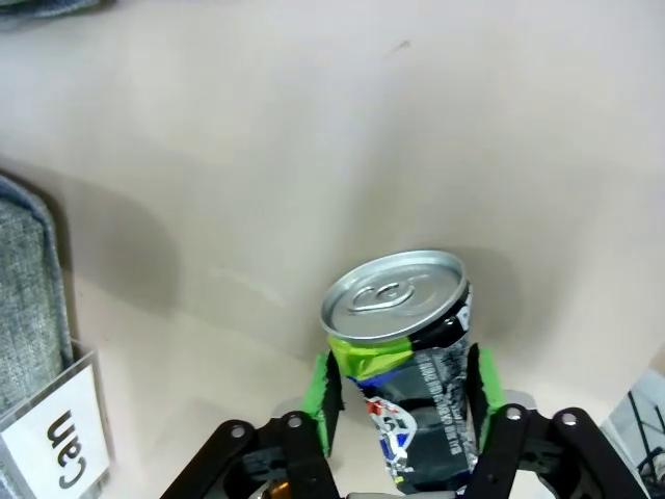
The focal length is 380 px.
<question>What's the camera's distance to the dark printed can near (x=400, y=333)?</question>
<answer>4.1 in</answer>
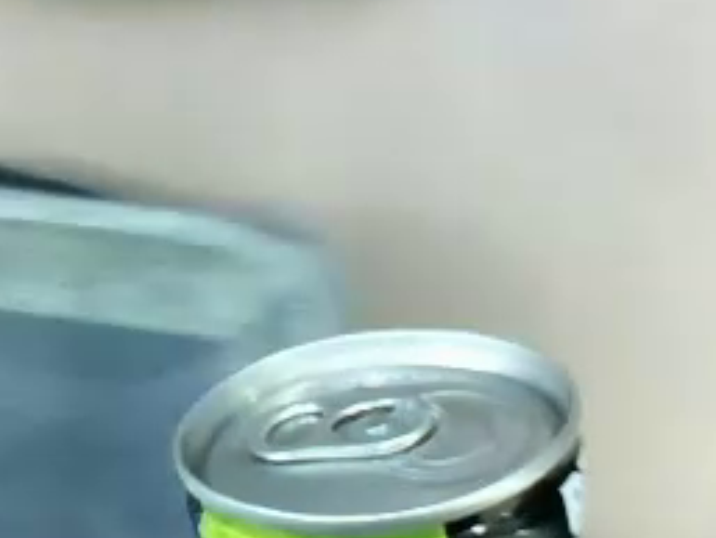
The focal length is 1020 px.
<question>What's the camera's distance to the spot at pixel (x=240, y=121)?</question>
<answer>12.8 in</answer>
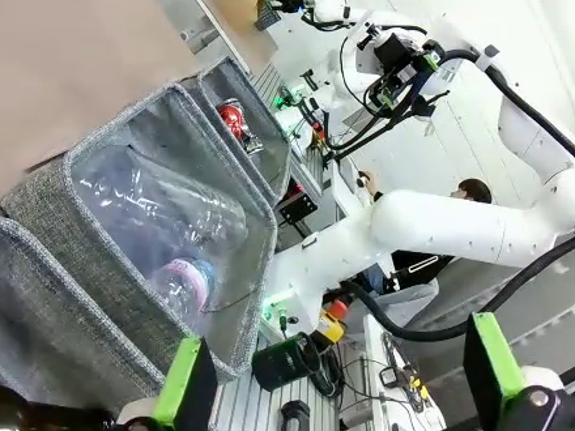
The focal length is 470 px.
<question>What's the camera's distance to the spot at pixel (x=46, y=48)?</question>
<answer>18.4 in</answer>
